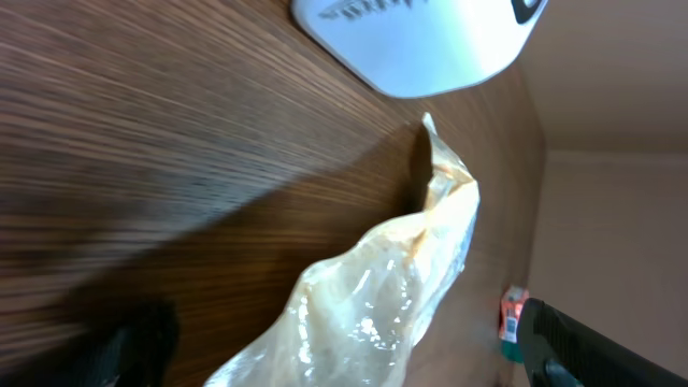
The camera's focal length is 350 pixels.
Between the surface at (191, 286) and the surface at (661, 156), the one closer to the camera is the surface at (191, 286).
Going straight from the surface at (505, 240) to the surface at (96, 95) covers 51.9 cm.
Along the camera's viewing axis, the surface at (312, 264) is 15.1 cm out.
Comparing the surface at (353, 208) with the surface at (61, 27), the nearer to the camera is the surface at (61, 27).
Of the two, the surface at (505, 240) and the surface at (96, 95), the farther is the surface at (505, 240).
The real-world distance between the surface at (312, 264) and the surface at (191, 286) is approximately 5.6 cm.
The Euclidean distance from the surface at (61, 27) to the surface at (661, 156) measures 90.9 cm.
